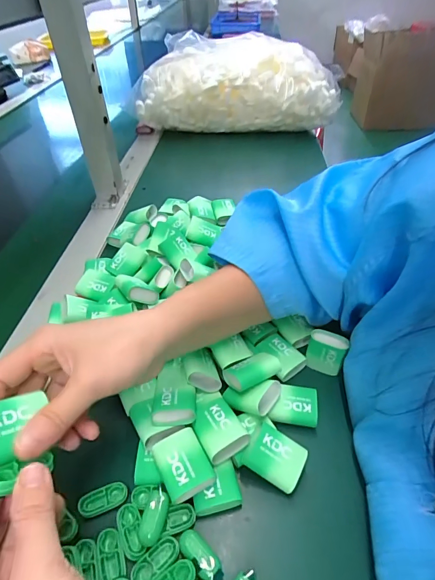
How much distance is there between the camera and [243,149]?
0.768m

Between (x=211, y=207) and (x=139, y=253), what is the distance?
145mm

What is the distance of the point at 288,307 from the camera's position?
1.049 feet

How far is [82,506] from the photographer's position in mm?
257

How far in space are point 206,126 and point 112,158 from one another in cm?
30.0

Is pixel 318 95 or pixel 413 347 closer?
pixel 413 347

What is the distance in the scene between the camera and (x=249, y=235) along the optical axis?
1.082 ft

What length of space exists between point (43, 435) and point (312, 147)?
76.7 centimetres

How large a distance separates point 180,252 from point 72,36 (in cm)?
29.2

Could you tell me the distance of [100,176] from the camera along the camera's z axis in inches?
22.08

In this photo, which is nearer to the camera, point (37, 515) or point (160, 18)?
point (37, 515)

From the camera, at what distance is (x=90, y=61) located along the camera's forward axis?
463mm

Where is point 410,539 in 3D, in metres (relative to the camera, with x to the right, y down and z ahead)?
(0.114, 0.148, 0.212)

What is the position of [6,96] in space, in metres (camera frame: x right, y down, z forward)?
(-0.639, -0.585, 1.085)

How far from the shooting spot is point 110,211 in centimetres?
57.4

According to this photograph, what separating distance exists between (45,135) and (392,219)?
1.265 m

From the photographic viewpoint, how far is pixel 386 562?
0.211m

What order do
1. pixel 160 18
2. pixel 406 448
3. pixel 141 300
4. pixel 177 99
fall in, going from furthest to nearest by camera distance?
pixel 160 18
pixel 177 99
pixel 141 300
pixel 406 448

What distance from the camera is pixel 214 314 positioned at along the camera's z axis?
279mm

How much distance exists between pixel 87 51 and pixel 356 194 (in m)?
0.388

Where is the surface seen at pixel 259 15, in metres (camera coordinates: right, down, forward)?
(0.251, -1.658, 2.160)

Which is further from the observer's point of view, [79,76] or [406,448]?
[79,76]

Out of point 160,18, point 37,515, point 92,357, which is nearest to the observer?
point 37,515
